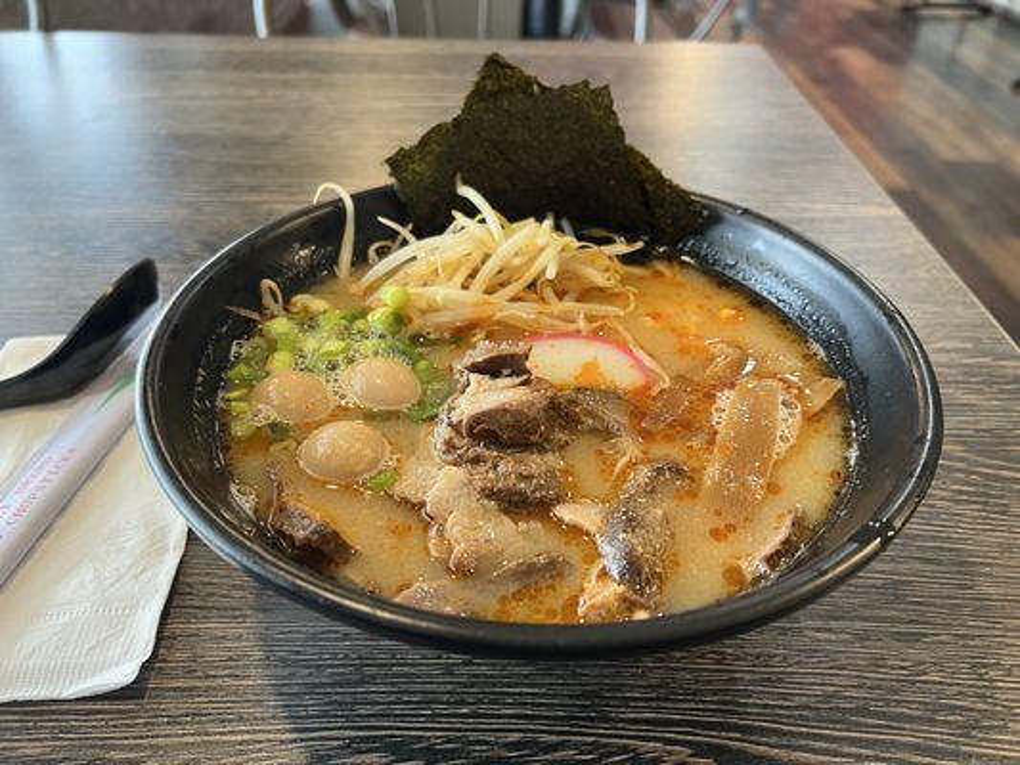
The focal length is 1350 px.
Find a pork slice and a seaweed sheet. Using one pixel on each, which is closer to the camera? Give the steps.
Pork slice: pixel (481, 530), depth ≈ 34.8 cm
Seaweed sheet: pixel (540, 161), depth ≈ 45.8 cm
Compare the depths: 34.8 < 45.8
Closer to the camera: pork slice
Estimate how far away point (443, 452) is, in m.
0.377
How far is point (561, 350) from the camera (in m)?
0.425
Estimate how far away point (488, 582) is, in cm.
34.1
